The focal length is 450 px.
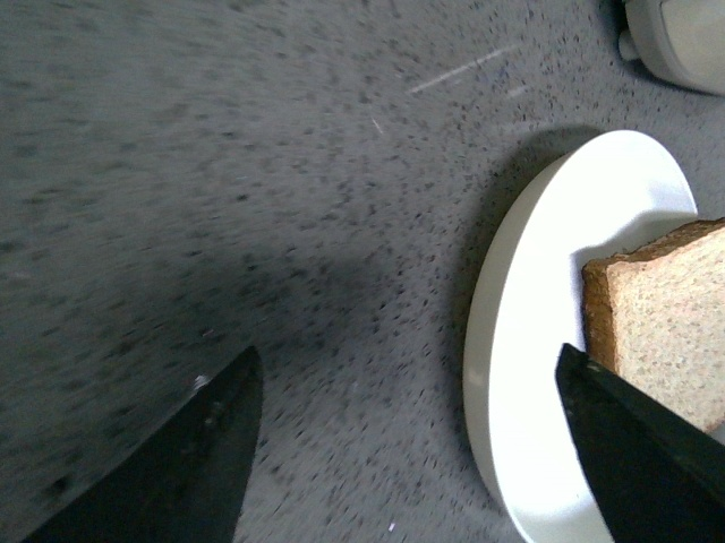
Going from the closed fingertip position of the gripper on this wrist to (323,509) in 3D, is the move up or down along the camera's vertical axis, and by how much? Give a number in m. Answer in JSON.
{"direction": "down", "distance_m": 0.051}

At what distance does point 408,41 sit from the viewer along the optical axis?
142 millimetres

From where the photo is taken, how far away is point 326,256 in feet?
0.43

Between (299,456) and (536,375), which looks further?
(536,375)

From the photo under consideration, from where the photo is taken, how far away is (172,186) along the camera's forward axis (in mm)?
103

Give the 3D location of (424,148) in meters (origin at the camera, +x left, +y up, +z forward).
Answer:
(-0.020, 0.043, 0.149)

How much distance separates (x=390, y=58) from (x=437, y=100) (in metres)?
0.02

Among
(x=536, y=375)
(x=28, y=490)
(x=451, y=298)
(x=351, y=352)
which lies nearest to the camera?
(x=28, y=490)

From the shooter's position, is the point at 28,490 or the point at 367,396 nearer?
the point at 28,490

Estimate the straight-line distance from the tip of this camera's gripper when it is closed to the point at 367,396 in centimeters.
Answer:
4.5

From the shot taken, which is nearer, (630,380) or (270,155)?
(270,155)

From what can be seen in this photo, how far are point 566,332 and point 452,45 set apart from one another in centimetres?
12.8

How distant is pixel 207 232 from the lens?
0.357 ft

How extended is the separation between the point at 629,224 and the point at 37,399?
0.804 feet

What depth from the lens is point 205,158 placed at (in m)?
0.11

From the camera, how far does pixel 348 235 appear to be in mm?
134

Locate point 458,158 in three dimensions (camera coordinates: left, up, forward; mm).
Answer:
(-34, 42, 159)

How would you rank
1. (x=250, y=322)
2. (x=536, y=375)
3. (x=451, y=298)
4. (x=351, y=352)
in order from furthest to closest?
1. (x=536, y=375)
2. (x=451, y=298)
3. (x=351, y=352)
4. (x=250, y=322)

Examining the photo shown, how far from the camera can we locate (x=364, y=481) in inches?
5.64

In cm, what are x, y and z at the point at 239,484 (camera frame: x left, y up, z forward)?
(2.3, -3.9, 8.6)

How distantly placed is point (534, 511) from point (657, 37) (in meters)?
0.21

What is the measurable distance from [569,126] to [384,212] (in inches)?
4.45

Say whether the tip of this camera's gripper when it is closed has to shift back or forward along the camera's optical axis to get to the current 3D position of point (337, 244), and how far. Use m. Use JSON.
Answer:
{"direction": "forward", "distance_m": 0.030}

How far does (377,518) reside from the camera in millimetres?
148

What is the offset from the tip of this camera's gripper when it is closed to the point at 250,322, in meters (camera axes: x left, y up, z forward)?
(0.039, 0.007, 0.015)

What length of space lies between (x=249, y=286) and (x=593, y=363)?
0.265 feet

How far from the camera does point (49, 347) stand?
9.1 cm
